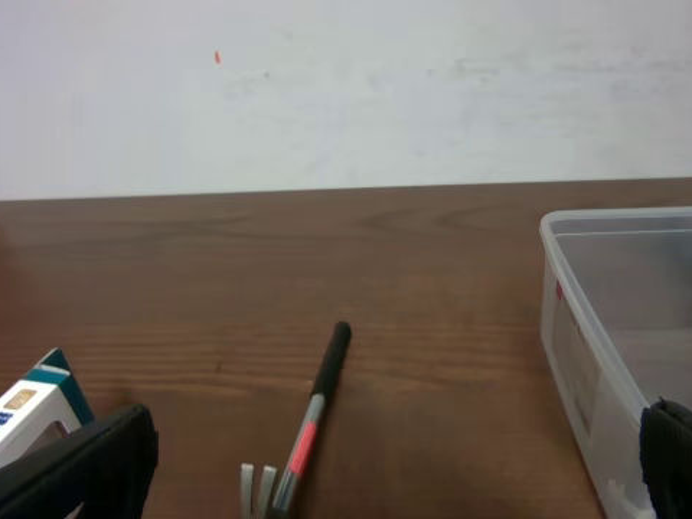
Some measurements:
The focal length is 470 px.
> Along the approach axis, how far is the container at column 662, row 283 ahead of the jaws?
22.9 cm
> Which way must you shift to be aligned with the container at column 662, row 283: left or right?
Right
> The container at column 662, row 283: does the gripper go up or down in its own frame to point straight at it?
Down
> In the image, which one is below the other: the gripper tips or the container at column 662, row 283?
The gripper tips
